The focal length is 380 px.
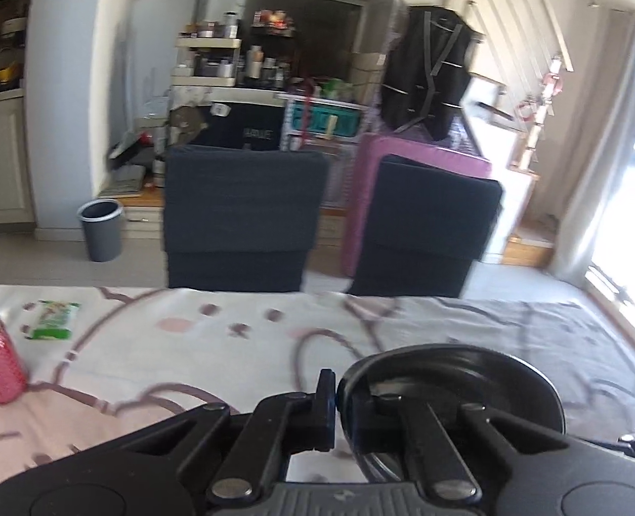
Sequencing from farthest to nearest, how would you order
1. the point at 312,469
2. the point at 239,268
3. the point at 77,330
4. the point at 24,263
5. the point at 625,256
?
the point at 625,256
the point at 24,263
the point at 239,268
the point at 77,330
the point at 312,469

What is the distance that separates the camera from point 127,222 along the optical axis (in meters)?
1.96

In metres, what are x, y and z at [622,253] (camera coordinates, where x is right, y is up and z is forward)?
(2.413, 0.097, 2.287)

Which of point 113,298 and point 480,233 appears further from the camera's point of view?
point 480,233

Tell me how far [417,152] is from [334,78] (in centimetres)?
68.3

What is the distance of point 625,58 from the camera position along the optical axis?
6.194 feet

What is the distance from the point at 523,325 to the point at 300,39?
2.03 metres

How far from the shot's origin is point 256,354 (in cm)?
46.1

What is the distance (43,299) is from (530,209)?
11.021 feet

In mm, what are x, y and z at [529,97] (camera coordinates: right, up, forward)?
(1284, 1032, 1925)

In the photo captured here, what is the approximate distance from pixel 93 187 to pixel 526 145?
2.65m

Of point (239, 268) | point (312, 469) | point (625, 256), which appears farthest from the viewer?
point (625, 256)

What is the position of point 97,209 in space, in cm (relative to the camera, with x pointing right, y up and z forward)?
(-122.7, 29.1, 184.1)

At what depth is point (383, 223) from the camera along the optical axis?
1.07 m

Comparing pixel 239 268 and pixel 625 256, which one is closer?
pixel 239 268

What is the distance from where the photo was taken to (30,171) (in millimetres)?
1702

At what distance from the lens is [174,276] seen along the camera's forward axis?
0.94m

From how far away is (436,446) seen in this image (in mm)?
69

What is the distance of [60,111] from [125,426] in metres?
1.98

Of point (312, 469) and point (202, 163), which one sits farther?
point (202, 163)

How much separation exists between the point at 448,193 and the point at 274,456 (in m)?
1.04

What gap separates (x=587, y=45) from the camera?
7.104ft

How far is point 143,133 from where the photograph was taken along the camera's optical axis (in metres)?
2.13
